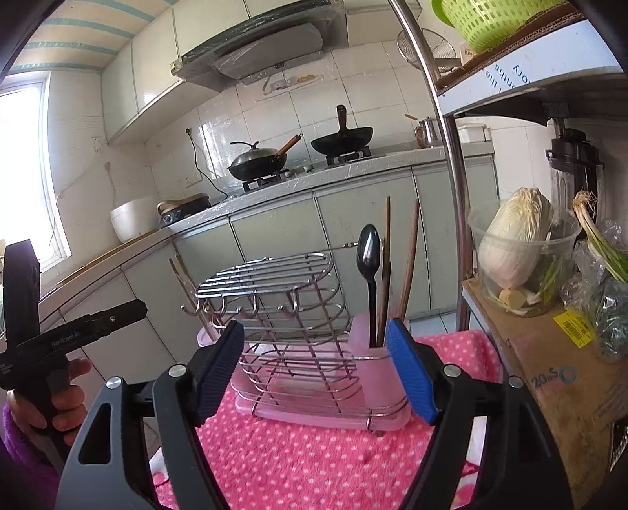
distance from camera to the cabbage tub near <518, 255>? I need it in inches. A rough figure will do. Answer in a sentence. The estimated depth of the cabbage tub near <518, 255> from the camera is 11 in.
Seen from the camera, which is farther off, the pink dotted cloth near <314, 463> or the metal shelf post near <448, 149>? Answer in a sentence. Depth comparison of the pink dotted cloth near <314, 463> and the metal shelf post near <448, 149>: the farther is the metal shelf post.
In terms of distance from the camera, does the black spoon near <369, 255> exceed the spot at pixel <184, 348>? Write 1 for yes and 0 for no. 0
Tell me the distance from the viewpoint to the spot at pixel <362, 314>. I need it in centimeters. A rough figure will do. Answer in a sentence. Looking through the camera, the spot at pixel <362, 314> is about 25 cm away.
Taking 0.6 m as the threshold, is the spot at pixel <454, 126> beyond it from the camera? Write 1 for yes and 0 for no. 0
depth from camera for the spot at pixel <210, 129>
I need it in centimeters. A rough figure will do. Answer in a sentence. The spot at pixel <210, 129> lies at roughly 139 cm from the camera.
